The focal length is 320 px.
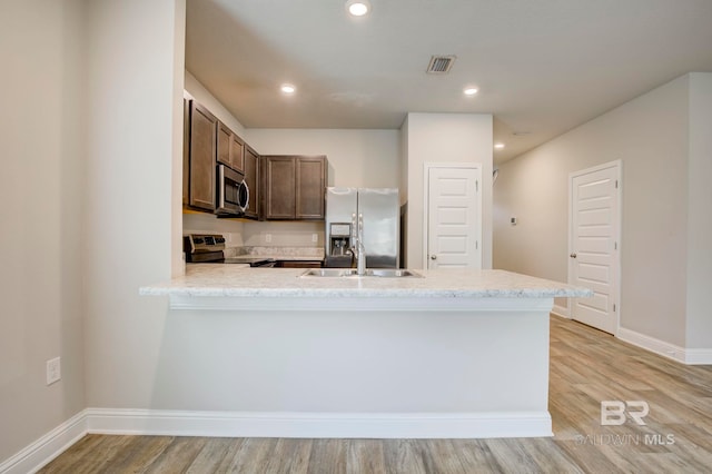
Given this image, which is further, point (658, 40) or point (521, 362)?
point (658, 40)

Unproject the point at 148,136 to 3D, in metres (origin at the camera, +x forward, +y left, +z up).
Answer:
(1.81, 1.19, 0.58)

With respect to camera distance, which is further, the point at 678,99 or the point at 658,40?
the point at 678,99

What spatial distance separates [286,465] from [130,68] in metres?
2.32

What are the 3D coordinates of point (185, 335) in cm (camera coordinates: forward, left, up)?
(181, 98, -56)

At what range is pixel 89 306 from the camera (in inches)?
71.7

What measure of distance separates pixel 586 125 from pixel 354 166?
307 centimetres

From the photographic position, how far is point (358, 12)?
2098mm

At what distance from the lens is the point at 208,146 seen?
2.55 metres

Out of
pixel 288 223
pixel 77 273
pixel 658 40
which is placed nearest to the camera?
pixel 77 273

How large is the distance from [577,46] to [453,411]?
110 inches

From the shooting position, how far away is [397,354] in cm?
182

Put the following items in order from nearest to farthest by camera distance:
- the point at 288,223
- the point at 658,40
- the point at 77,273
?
the point at 77,273 → the point at 658,40 → the point at 288,223

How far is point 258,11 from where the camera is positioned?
2107 mm

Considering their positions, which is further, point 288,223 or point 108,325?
point 288,223

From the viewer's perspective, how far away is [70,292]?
1740mm

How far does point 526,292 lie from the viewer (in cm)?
147

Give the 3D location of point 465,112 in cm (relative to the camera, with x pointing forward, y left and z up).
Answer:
(380, -131, 149)

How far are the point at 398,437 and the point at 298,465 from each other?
0.57 m

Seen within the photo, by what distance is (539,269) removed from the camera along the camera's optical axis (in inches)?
201

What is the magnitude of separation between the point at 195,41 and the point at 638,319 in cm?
493

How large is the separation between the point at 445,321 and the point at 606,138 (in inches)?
141

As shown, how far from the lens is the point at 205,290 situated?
1436 mm
